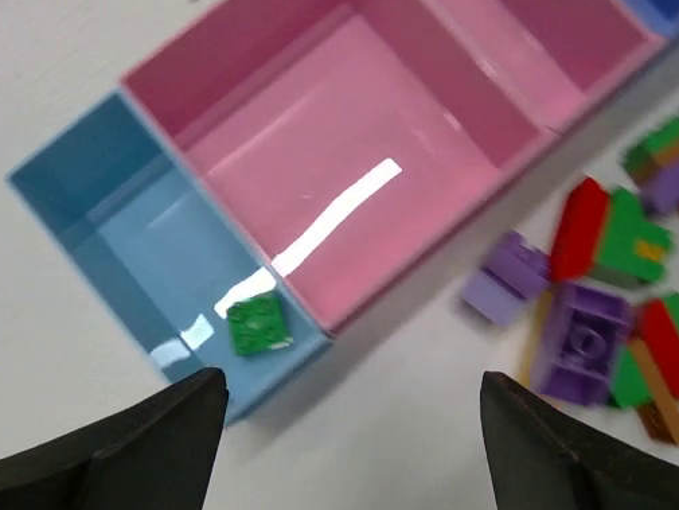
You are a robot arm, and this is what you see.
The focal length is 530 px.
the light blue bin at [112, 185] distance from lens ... 12.7 inches
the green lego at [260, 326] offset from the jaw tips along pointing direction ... 4.4 inches
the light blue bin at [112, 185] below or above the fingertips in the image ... above
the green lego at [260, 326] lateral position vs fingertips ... 2.3 inches to the left
